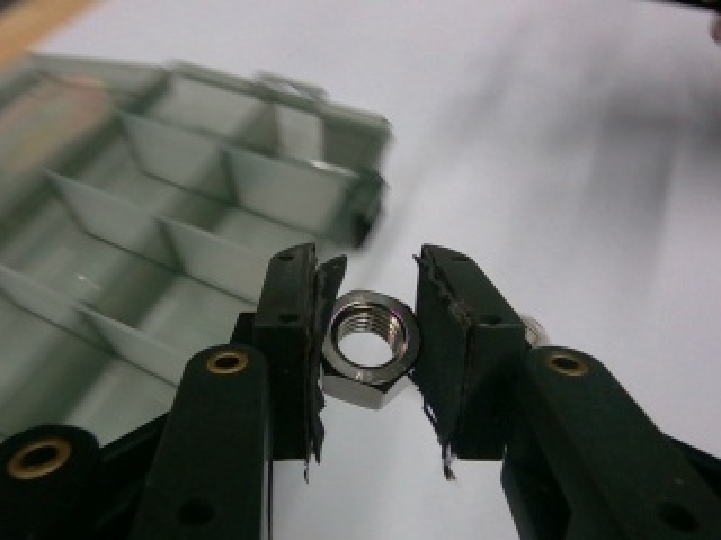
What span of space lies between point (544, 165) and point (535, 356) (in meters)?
0.23

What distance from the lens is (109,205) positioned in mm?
208

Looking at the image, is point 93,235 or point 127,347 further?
point 93,235

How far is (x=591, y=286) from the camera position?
23.6 cm

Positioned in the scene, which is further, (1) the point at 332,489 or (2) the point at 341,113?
(2) the point at 341,113

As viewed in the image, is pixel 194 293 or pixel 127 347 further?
pixel 194 293

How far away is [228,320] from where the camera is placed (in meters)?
0.21

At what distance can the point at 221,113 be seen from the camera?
0.878ft

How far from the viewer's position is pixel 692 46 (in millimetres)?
357

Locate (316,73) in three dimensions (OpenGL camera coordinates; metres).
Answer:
(-0.030, 0.132, -0.325)

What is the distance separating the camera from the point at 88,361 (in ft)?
0.65

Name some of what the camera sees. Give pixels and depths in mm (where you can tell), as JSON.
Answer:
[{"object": "box", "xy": [125, 214], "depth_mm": 208}, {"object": "nut", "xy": [363, 343]}]

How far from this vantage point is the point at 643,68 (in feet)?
1.11

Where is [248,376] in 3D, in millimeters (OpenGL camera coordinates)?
(-16, -15, -68)

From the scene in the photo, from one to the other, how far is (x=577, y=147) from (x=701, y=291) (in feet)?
0.34

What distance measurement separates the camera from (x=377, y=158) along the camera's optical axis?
0.23 metres

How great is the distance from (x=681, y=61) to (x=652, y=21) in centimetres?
5.1

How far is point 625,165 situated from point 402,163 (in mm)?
124
